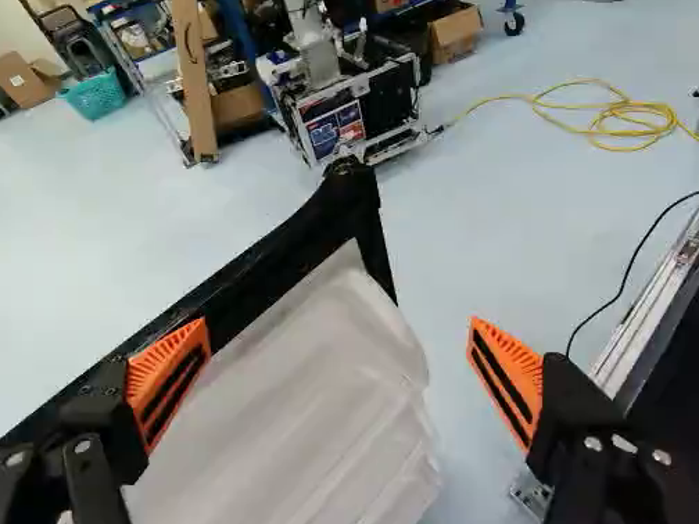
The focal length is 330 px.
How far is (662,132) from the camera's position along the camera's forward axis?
4.422 ft

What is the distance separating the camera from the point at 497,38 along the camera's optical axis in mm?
2309

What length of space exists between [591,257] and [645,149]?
2.092ft

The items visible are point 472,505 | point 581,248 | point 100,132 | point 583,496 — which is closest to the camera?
point 583,496

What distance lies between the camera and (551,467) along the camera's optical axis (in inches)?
4.57

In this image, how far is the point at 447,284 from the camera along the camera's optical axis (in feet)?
3.637

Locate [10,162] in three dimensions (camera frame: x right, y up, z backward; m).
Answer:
(-3.388, 0.991, -3.077)

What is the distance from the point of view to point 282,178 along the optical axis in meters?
1.752

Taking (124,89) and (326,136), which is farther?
(124,89)

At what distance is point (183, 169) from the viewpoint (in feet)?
6.846

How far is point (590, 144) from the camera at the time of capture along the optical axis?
139.6 centimetres

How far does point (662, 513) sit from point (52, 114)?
592.7 centimetres

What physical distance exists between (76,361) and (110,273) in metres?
0.464

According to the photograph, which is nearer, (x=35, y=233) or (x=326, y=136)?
(x=326, y=136)

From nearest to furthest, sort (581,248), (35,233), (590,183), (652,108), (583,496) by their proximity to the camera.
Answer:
(583,496) < (581,248) < (590,183) < (652,108) < (35,233)

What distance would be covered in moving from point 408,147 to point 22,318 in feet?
6.430

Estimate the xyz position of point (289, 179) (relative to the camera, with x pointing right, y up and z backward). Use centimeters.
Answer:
(-32.0, 43.7, -172.8)

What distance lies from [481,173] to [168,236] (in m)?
1.508

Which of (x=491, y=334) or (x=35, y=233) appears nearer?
(x=491, y=334)

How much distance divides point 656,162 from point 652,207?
256 mm

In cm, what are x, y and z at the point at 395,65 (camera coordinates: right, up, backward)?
(18.3, 78.1, -130.4)

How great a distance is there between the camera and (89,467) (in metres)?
0.095

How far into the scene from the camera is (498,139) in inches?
61.43
